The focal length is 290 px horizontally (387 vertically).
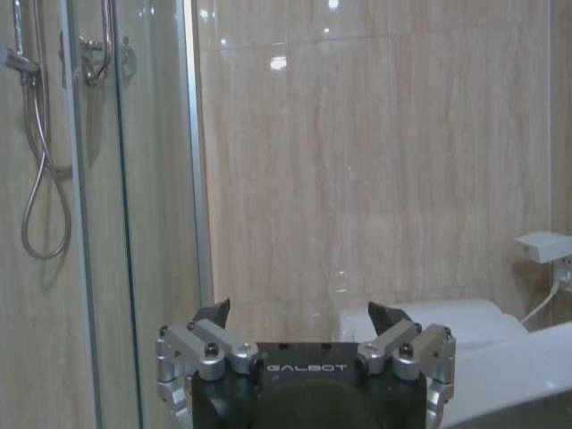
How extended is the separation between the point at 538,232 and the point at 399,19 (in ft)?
2.011

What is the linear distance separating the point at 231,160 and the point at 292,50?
12.10 inches

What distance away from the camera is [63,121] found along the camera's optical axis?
86.5 centimetres

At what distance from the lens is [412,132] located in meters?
0.869

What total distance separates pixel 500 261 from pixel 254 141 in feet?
2.680

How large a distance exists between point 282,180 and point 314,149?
0.386ft

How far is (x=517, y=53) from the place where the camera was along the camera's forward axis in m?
0.853

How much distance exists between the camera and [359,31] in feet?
2.815

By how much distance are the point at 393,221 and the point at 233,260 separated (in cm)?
49.7

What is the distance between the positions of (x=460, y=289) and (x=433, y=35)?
587mm

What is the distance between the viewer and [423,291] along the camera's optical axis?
900 millimetres

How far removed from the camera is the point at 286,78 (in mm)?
869

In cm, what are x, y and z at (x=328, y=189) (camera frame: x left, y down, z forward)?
(-12.0, -6.6, 88.2)

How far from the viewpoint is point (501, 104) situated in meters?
0.861

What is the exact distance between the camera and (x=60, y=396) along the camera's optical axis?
93.3 cm

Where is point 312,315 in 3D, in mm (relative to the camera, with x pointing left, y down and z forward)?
(-75, 229, 925)

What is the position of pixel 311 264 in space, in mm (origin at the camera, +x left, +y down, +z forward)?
(-70, 104, 895)

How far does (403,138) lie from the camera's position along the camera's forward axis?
34.28 inches
